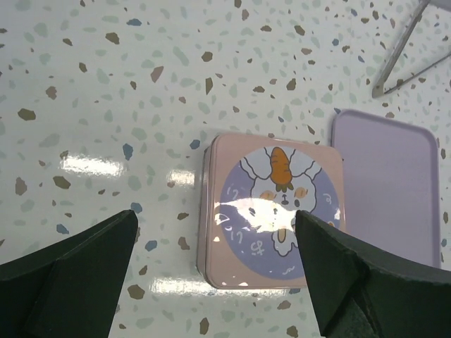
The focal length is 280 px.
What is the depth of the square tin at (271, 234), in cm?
33.7
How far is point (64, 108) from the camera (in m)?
0.34
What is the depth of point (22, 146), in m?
0.32
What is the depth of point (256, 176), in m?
0.33
